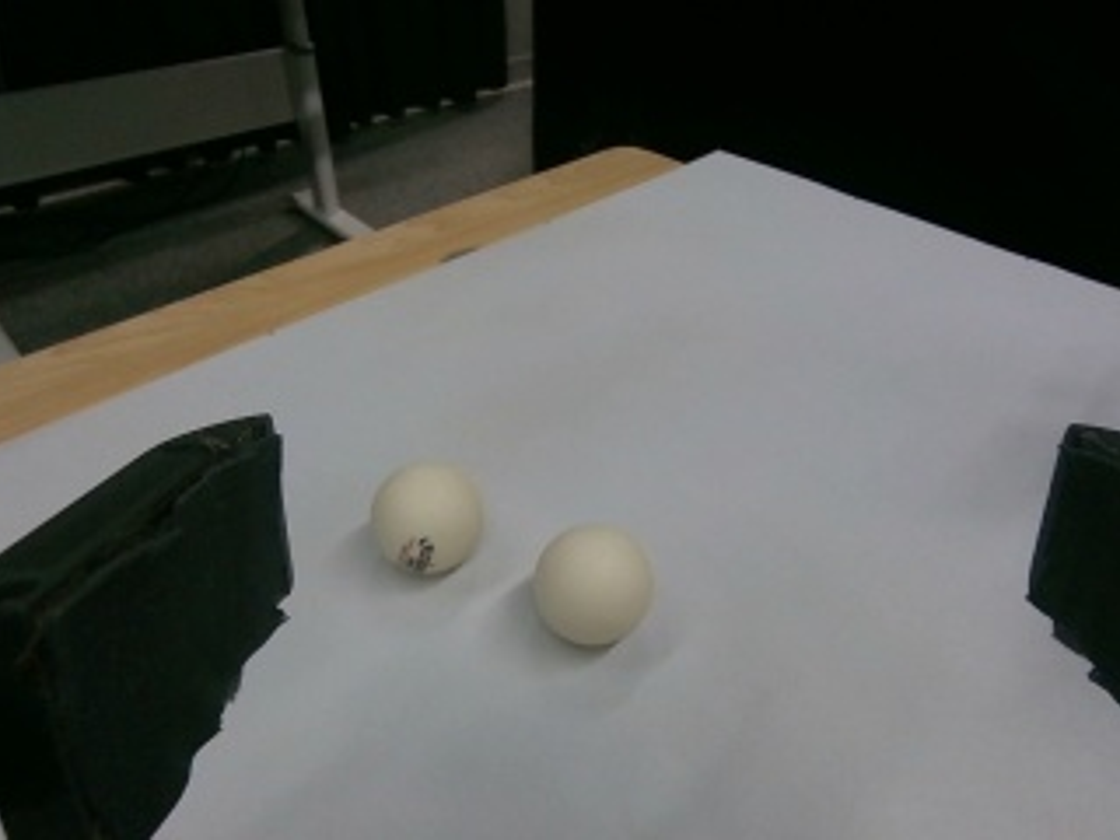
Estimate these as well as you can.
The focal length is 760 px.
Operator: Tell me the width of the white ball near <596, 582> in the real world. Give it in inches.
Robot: roughly 1.5 in
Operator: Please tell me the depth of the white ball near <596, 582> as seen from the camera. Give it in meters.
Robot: roughly 0.242 m
